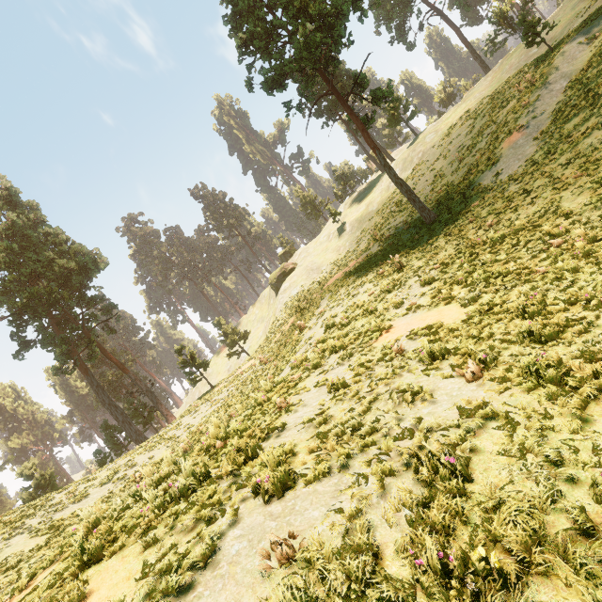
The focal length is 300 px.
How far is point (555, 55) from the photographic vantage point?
1964cm

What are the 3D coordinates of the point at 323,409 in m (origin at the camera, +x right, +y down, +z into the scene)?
(0.46, 2.25, 6.22)

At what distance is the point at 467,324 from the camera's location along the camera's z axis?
7555 mm

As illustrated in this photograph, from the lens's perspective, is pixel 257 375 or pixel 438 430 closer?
pixel 438 430

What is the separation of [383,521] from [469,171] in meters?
23.8

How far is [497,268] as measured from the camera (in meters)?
9.41

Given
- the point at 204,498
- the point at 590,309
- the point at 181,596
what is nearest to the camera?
the point at 181,596

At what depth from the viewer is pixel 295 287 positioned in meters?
40.6

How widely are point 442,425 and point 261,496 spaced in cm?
279

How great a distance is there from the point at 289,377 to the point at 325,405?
4334 millimetres

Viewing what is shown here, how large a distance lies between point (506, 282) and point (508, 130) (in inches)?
629

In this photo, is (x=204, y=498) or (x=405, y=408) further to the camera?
(x=405, y=408)

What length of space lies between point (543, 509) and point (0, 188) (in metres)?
50.7

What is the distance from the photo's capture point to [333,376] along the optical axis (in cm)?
844

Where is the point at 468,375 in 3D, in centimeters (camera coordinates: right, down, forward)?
(300, 134, 538)

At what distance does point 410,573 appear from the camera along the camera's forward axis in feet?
8.85

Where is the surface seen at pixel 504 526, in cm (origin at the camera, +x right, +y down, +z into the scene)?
(186, 206, 276)

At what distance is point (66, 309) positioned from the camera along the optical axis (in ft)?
113

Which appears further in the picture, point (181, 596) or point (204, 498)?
point (204, 498)

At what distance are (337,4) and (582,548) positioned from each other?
24128 millimetres

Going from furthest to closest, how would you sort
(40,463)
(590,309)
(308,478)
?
(40,463)
(590,309)
(308,478)

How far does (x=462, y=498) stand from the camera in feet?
10.7

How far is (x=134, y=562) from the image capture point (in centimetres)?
385
